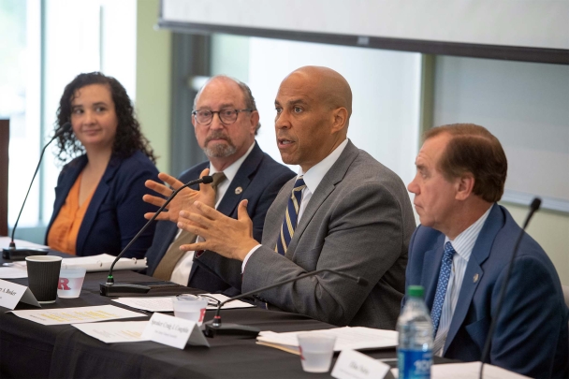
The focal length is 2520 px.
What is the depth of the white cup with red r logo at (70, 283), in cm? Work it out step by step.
Edges: (71, 265), (71, 298)
Actual size across the view ≈ 8.1 cm
Size in the image = 298 − 265 = 33 px
Distance = focal length × actual size / size in the image = 2520 × 8.1 / 33 = 618.5 cm
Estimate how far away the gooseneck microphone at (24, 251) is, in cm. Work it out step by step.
Edges: (69, 123), (16, 259)
Actual size across the view ≈ 39.0 cm
Size in the image = √((69 − 16)² + (259 − 123)²) = 146 px
Distance = focal length × actual size / size in the image = 2520 × 39.0 / 146 = 673.2 cm
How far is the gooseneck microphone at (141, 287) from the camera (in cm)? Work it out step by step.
Edges: (210, 176), (100, 294)
Actual size across the view ≈ 39.8 cm
Size in the image = √((210 − 100)² + (294 − 176)²) = 161 px
Distance = focal length × actual size / size in the image = 2520 × 39.8 / 161 = 623.0 cm
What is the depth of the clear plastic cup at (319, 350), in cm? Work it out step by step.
Edges: (317, 332), (317, 373)
Actual size across the view ≈ 9.2 cm
Size in the image = 373 − 332 = 41 px
Distance = focal length × actual size / size in the image = 2520 × 9.2 / 41 = 565.5 cm
